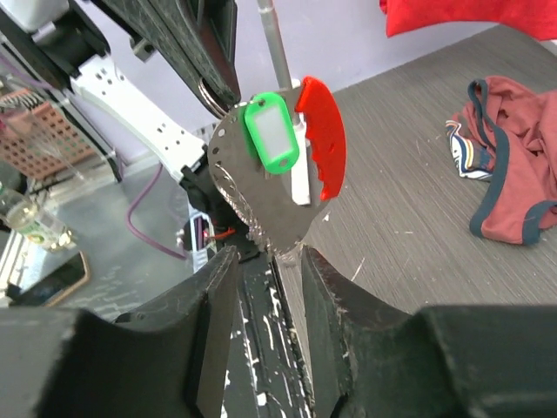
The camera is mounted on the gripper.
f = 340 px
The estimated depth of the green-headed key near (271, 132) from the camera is 16.3 centimetres.
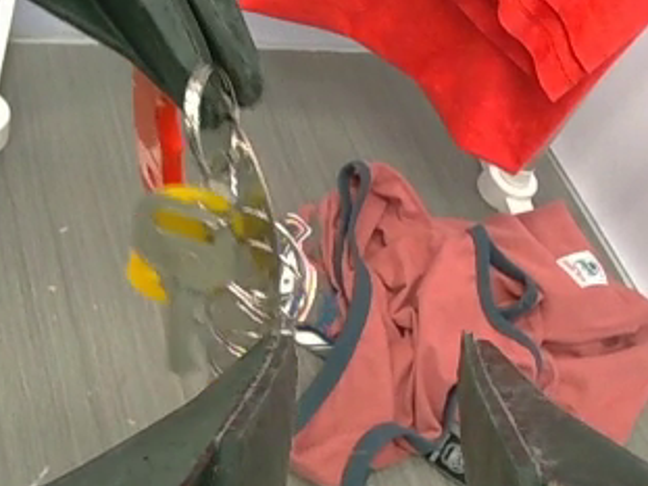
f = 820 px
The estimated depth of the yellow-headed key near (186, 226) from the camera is 17.4 centimetres.
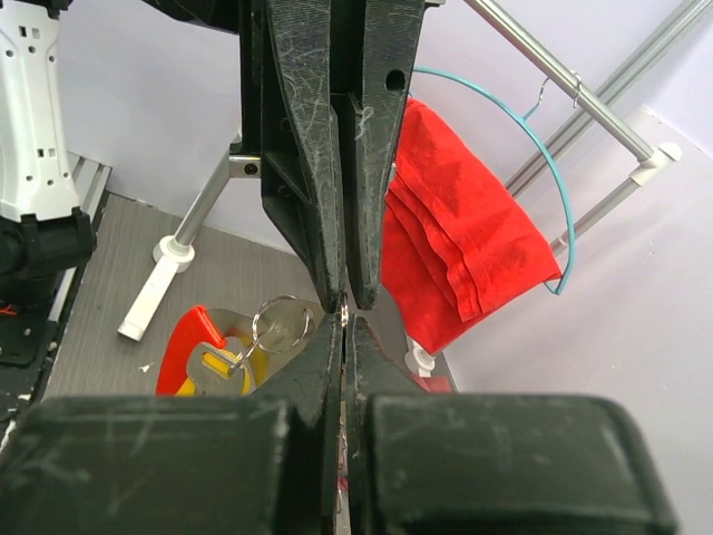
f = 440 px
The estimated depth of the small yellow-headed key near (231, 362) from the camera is 15.1 centimetres.
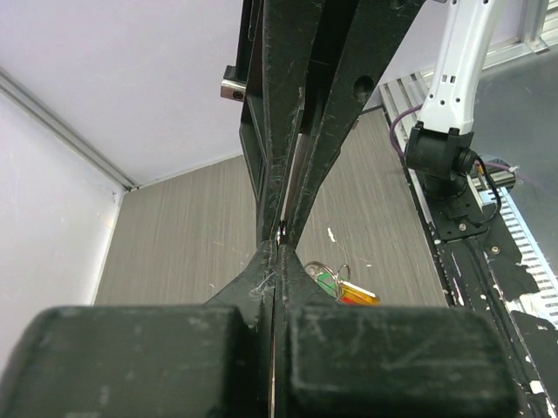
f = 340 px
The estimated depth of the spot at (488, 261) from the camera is 48.2 centimetres.
